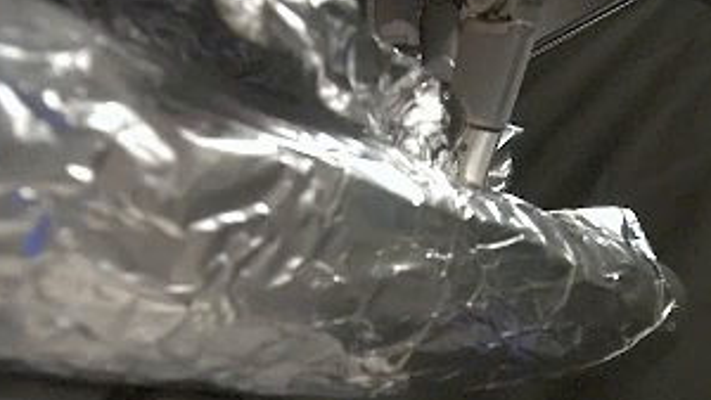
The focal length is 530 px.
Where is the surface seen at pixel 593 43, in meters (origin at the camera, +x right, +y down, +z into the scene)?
(0.399, -0.233, 0.927)

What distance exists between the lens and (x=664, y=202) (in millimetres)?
615

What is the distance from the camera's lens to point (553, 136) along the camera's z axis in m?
0.779

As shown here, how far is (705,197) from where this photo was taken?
0.600 m

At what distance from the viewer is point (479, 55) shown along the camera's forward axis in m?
0.171

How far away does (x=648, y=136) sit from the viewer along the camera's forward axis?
0.706m

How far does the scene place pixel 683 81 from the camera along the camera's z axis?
0.764m

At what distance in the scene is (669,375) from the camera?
0.462 metres

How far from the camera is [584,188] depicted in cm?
67.9

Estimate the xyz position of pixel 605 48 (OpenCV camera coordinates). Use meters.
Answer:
(0.410, -0.222, 0.907)

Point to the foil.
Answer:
(188,204)
